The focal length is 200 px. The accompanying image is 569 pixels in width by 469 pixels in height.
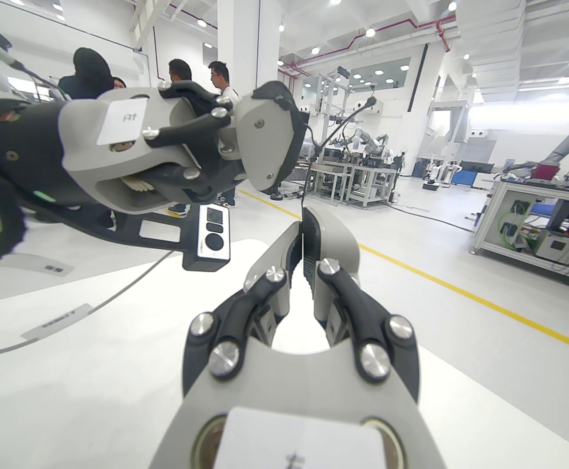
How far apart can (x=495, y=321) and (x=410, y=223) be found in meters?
2.148

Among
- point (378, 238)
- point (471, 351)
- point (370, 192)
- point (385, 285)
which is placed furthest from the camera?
point (370, 192)

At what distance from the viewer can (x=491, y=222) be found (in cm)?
239.7

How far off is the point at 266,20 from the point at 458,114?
549.6cm

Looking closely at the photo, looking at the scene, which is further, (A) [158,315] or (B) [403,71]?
(B) [403,71]

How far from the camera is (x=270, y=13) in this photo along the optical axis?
165.29 inches

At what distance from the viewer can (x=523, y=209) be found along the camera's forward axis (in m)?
2.241

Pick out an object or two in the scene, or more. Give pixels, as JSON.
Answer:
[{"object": "black zip tie", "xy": [305, 186]}]

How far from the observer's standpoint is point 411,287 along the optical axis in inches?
69.17

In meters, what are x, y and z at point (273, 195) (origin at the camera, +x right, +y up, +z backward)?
(-0.567, 0.492, -4.015)

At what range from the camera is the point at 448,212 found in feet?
14.596

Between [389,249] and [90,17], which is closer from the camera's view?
[389,249]

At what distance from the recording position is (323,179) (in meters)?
4.707

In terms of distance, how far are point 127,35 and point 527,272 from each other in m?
9.574

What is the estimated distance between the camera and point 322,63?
23.246ft

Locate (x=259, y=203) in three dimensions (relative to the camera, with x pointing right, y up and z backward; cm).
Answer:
(-76.7, 28.9, -360.2)

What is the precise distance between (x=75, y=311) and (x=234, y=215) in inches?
103.32

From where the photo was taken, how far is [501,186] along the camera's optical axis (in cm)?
229.0
